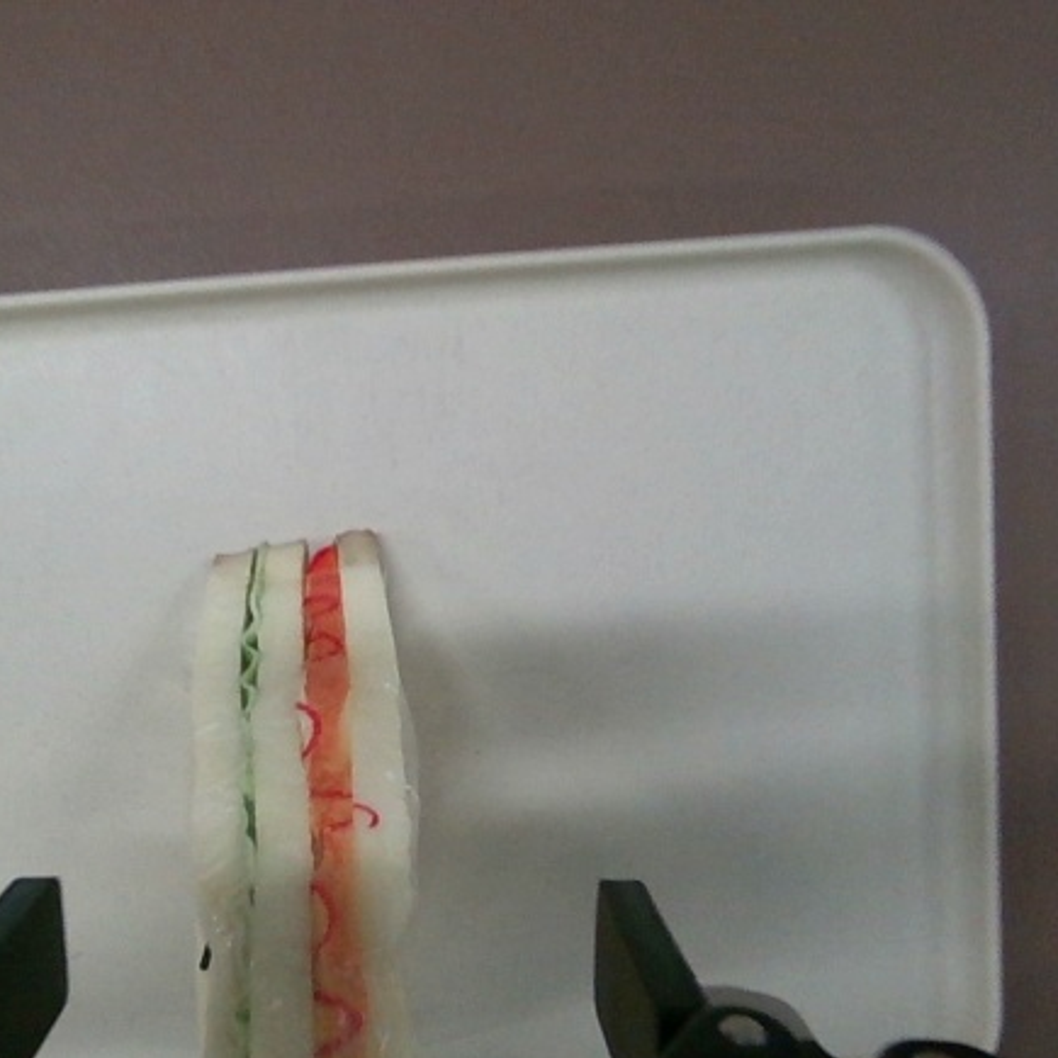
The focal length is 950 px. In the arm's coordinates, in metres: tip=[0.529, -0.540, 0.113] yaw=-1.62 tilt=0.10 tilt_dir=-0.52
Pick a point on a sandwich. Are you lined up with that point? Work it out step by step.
Sandwich: at (307, 828)
Where the gripper would land: (342, 826)
Offset right in the image: about -0.007 m
Offset up in the image: about -0.001 m
Image right, in the arm's axes = (cos(yaw), sin(yaw)) = (cos(-1.62), sin(-1.62)) = (-0.049, -0.999)
Image up, in the arm's axes = (-sin(yaw), cos(yaw)) = (0.999, -0.049)
Move = offset right * image right + offset up * image up = -0.007 * (-0.049, -0.999) + (-0.001) * (0.999, -0.049) = (-0.001, 0.007) m
Goal = tip + move = (0.529, -0.540) + (-0.001, 0.007) = (0.528, -0.533) m
Distance to move = sqrt((-0.001)^2 + 0.007^2) = 0.007 m
Lined up (within 0.02 m)? 0.007 < 0.02, so yes
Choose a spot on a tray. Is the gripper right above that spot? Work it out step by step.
Tray: at (718, 487)
Where the gripper would land: (342, 826)
Offset right in the image: about 0.109 m
Offset up in the image: about 0.073 m
Image right, in the arm's axes = (cos(yaw), sin(yaw)) = (cos(-1.62), sin(-1.62)) = (-0.049, -0.999)
Image up, in the arm's axes = (-sin(yaw), cos(yaw)) = (0.999, -0.049)
Move = offset right * image right + offset up * image up = 0.109 * (-0.049, -0.999) + 0.073 * (0.999, -0.049) = (0.068, -0.112) m
Goal = tip + move = (0.529, -0.540) + (0.068, -0.112) = (0.597, -0.652) m
Distance to move = sqrt(0.068^2 + (-0.112)^2) = 0.131 m
Lined up (within 0.02 m)? 0.131 >= 0.02, so no
